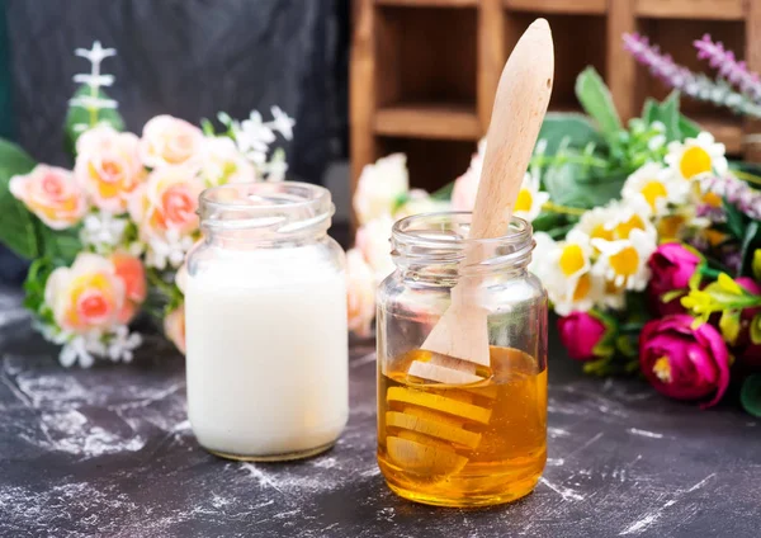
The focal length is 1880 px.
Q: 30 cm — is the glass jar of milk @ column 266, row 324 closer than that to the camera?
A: No
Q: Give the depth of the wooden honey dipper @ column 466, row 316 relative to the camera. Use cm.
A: 59.2 cm
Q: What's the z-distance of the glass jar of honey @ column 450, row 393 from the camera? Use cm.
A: 59.1 cm
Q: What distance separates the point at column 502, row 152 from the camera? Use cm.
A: 57.8 cm
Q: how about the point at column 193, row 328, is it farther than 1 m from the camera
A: No
